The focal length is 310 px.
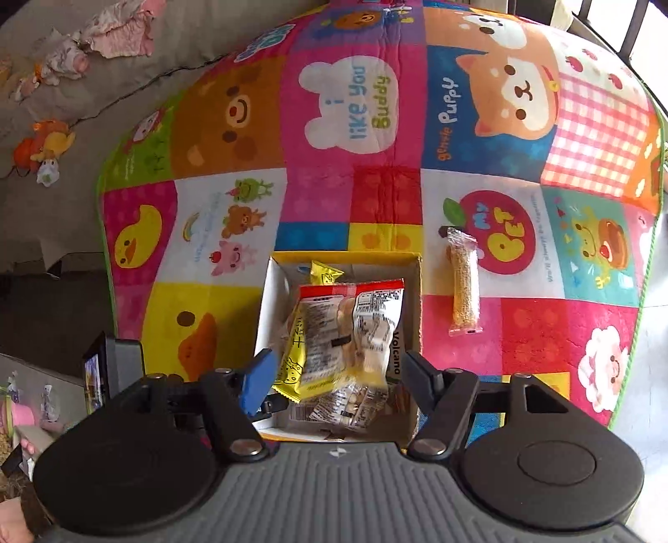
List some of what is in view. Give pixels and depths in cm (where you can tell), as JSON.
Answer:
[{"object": "red-topped clear packet", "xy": [355, 330]}, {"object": "play mat", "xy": [234, 108], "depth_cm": 38.5}, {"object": "yellow cardboard box", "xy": [411, 318], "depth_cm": 30.8}]

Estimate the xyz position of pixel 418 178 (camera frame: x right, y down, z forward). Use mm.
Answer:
(116, -149, 425)

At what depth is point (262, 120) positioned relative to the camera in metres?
0.388

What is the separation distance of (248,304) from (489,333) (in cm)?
30.3

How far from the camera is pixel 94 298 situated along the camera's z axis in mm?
1032

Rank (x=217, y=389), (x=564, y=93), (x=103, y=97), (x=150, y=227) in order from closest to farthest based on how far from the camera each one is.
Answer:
1. (x=217, y=389)
2. (x=564, y=93)
3. (x=150, y=227)
4. (x=103, y=97)

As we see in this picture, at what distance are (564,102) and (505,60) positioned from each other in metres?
0.105

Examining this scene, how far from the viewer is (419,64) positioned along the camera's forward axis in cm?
32.4

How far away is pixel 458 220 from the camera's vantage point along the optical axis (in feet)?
1.296

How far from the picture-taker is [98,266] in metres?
0.953

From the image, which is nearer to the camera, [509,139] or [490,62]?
[490,62]

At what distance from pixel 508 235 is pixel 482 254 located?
5.3 cm

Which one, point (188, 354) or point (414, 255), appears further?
point (188, 354)

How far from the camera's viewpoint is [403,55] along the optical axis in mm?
325

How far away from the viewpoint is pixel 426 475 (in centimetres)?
4.8

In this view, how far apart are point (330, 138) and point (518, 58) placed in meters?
0.300

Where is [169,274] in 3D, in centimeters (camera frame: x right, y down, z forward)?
(-25.7, -0.9, 42.6)

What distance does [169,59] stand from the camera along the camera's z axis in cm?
75.3
